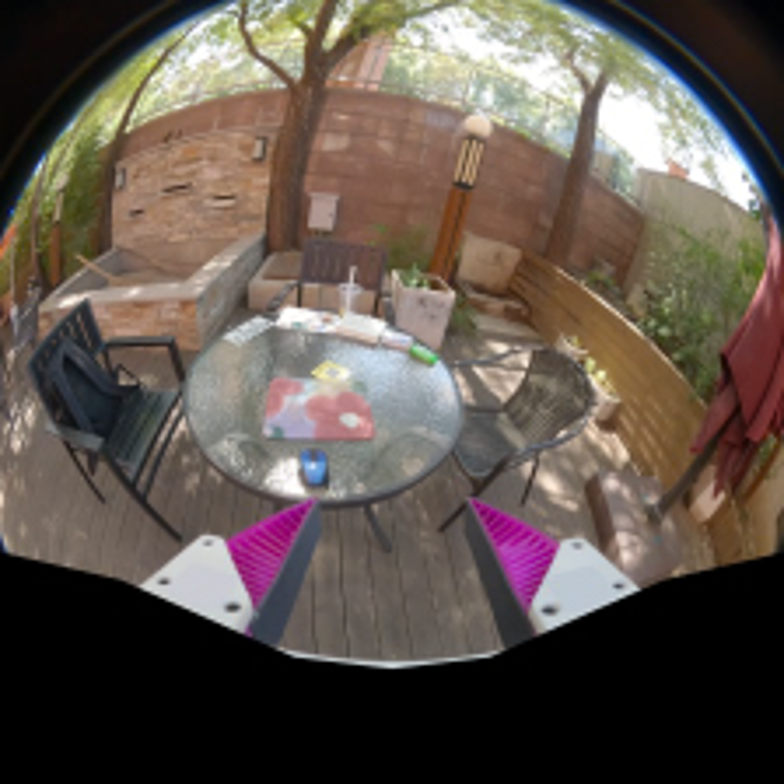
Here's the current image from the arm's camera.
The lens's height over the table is 21 inches.
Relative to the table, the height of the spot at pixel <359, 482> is 0 inches.
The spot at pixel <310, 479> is 1 inch above the table.
